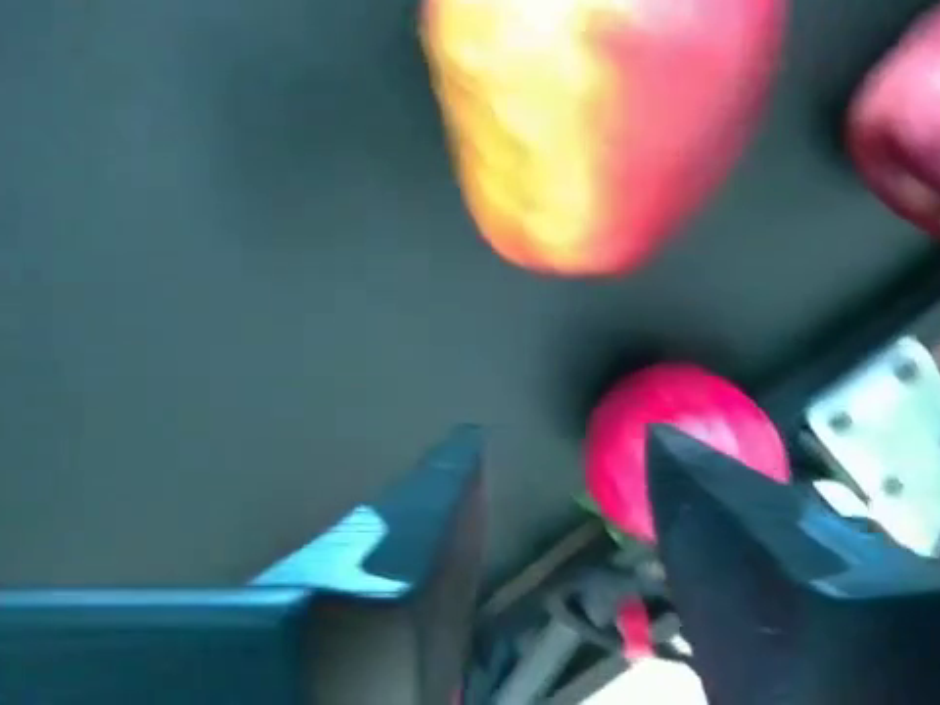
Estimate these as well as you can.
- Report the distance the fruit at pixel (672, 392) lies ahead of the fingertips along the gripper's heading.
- 10.8 centimeters
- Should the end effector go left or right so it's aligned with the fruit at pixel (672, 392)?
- right
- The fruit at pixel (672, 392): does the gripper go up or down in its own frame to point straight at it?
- down
